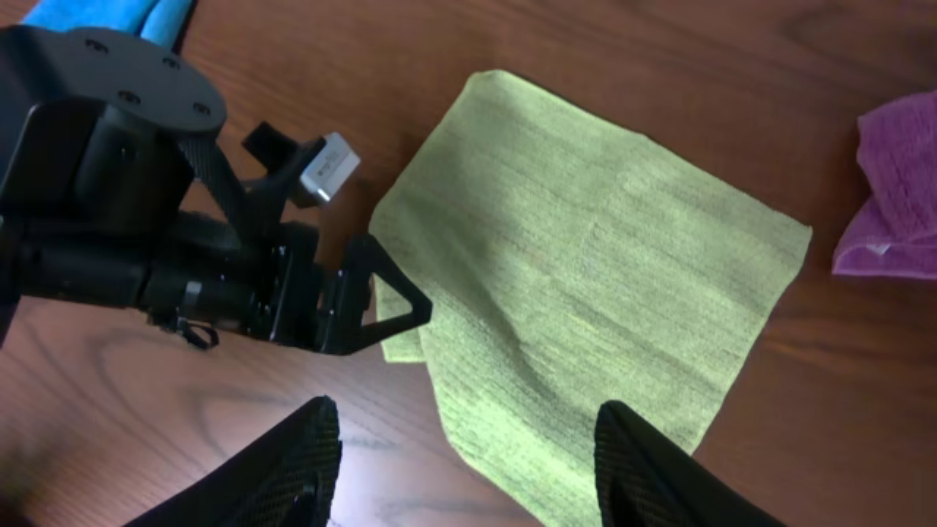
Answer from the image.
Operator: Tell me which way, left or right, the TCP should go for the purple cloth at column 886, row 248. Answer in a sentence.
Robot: For alignment with the purple cloth at column 886, row 248, the direction of travel is right.
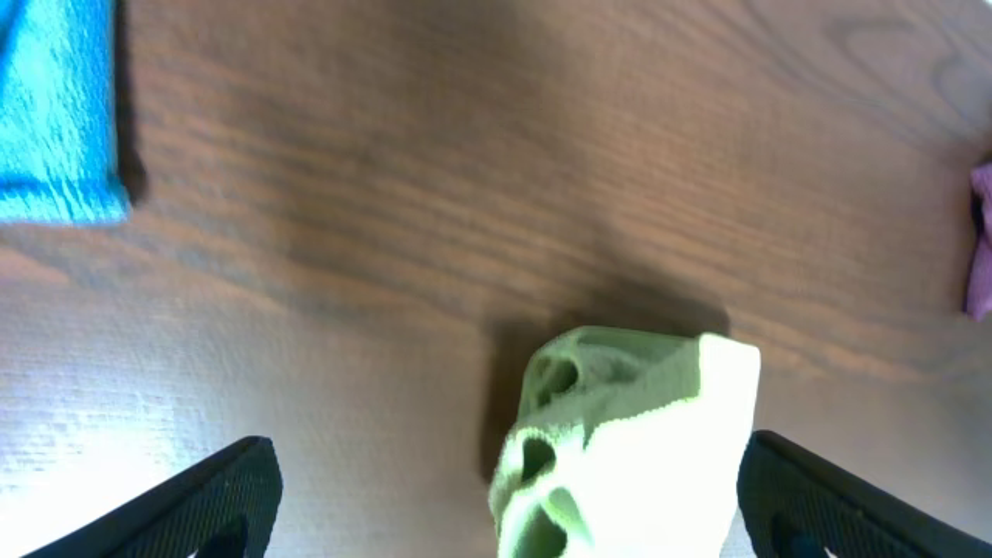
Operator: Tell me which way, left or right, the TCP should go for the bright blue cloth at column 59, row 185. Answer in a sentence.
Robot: For alignment with the bright blue cloth at column 59, row 185, the direction of travel is left.
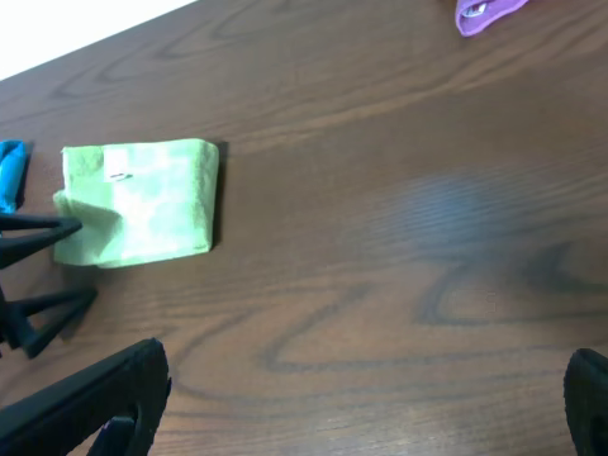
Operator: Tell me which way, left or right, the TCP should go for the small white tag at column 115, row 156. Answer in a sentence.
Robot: For alignment with the small white tag at column 115, row 156, the direction of travel is left.
